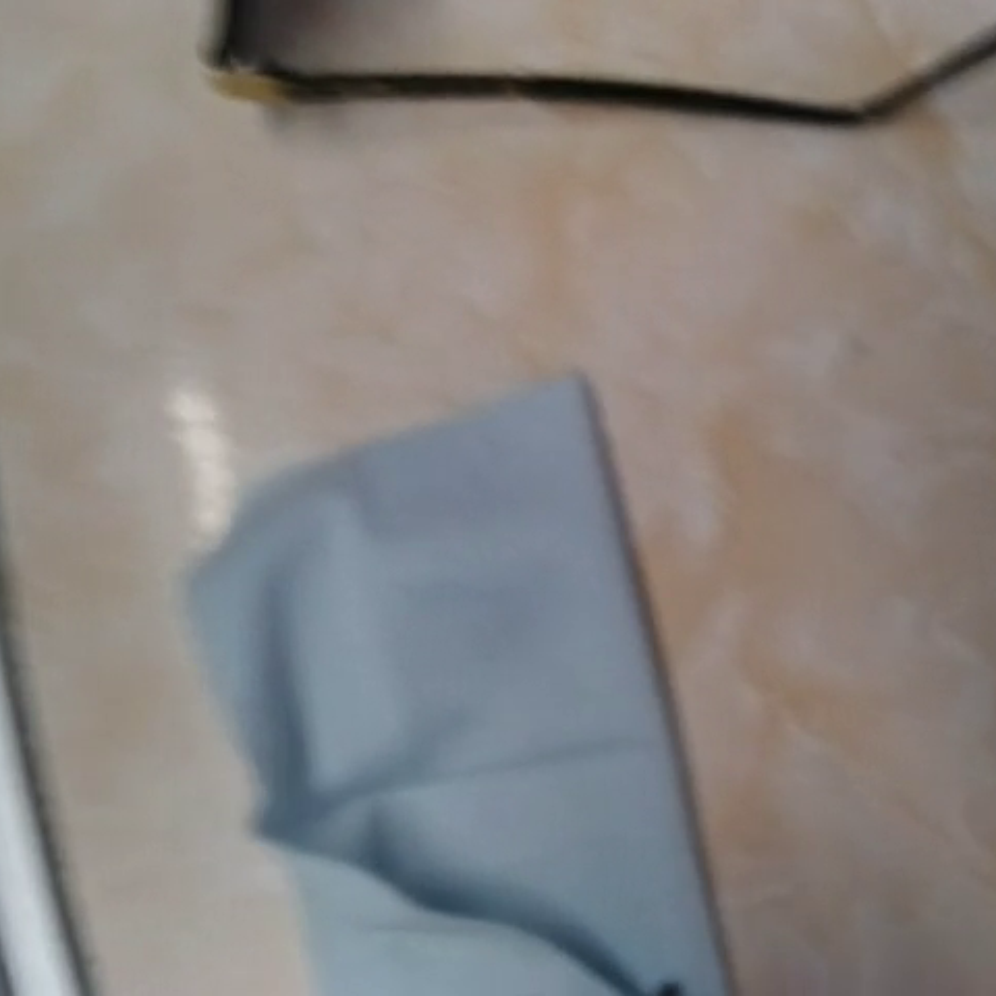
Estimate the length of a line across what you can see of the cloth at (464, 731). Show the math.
Physical size ≈ 6.6 cm
Opposite edges: (259, 781), (658, 684)
Size in the image = sqrt((658 - 259)^2 + (781 - 684)^2) = 411 px
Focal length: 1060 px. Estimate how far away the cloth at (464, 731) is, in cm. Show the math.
Distance from the camera = focal length * physical size / size in the image = 1060 * 6.6 / 411 = 17.0 cm
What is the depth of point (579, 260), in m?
0.184
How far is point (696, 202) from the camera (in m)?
0.186
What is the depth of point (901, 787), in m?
0.158
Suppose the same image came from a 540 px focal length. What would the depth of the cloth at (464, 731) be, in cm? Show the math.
Distance from the camera = focal length * physical size / size in the image = 540 * 6.6 / 411 = 8.7 cm
